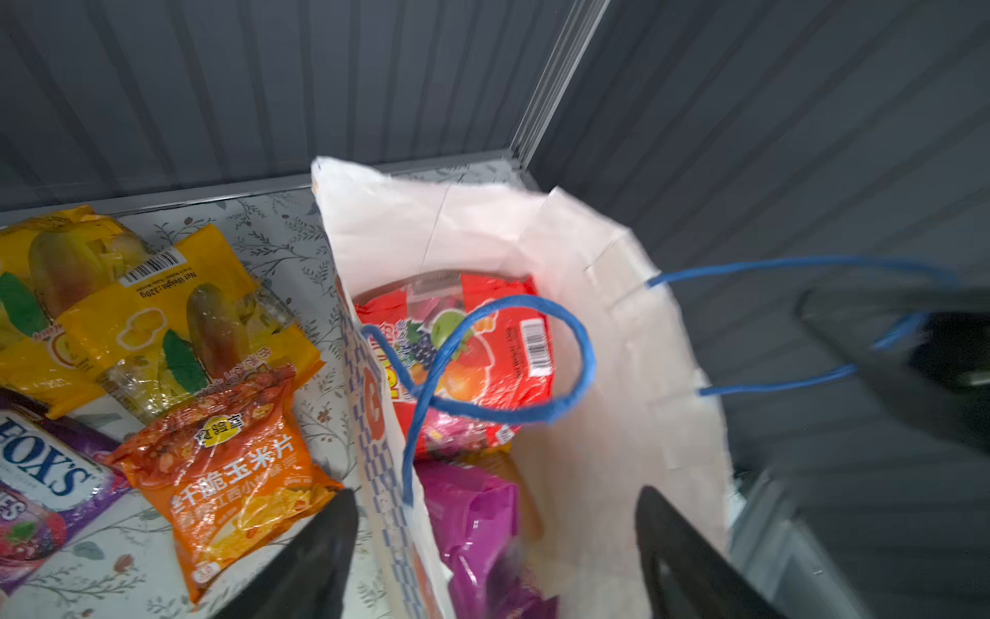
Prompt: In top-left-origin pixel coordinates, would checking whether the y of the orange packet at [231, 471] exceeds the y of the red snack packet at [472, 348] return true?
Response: yes

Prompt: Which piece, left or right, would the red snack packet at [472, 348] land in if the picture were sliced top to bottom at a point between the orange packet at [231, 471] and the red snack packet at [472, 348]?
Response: right

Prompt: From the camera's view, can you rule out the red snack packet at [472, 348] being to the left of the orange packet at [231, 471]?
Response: yes

